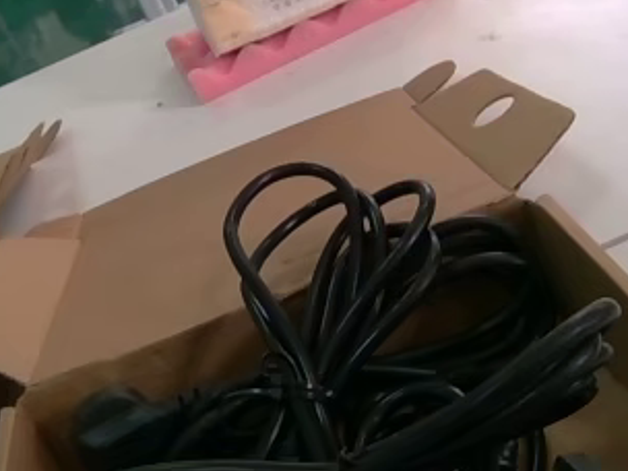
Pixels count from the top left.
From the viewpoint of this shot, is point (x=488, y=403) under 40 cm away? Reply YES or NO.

YES

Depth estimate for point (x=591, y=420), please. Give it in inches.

Around 12.2 in

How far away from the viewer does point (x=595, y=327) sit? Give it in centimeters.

Around 21.1 cm

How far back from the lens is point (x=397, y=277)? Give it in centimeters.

Around 32.1 cm

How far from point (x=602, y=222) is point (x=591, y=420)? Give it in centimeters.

Around 11.5 cm

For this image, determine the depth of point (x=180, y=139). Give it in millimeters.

Around 606 mm

